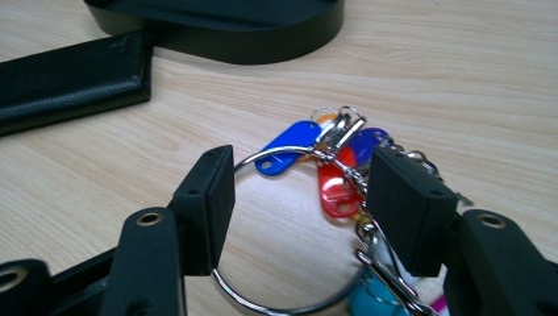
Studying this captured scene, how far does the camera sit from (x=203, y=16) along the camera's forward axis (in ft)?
0.99

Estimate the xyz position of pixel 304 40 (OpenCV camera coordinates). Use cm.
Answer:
(2.1, -9.5, 23.1)

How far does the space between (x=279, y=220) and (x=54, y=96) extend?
190mm

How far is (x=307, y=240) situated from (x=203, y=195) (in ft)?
0.27

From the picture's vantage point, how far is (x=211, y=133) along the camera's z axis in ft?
0.63

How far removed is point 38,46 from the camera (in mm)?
297

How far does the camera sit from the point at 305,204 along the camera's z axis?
0.15 m

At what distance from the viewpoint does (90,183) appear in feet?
0.57

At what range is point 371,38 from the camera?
249mm

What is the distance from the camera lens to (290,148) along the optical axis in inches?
6.49

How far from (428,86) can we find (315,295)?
16.3 cm

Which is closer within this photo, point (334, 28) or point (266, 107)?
point (266, 107)

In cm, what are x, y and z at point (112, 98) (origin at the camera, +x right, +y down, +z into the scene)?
(-12.2, -4.4, 21.0)

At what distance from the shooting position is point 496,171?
15.4 centimetres

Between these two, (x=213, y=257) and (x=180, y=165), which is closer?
(x=213, y=257)

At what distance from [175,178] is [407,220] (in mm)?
135

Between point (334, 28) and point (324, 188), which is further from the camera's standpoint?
point (334, 28)

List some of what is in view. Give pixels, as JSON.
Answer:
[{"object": "key ring", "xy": [277, 198]}]
